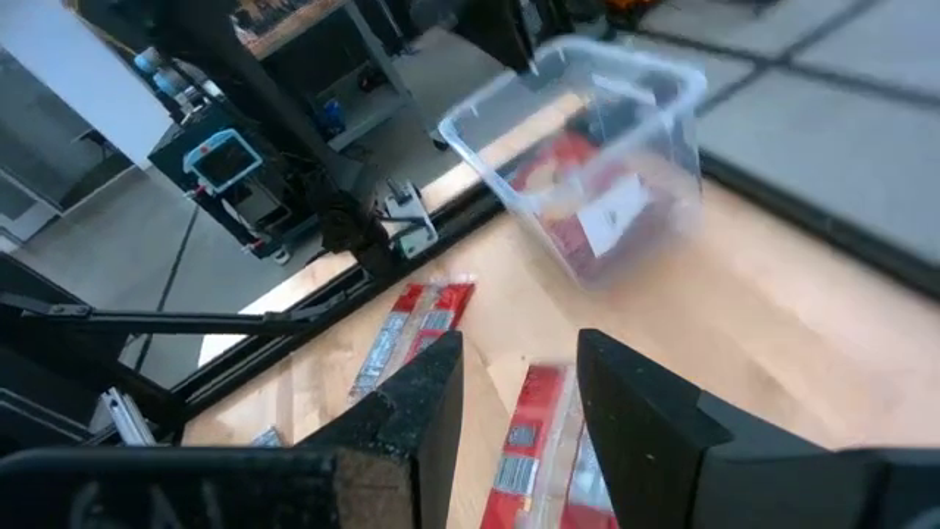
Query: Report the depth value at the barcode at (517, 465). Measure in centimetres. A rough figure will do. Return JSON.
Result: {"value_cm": 37}
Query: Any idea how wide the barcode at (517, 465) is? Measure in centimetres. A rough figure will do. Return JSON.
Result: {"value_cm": 3}
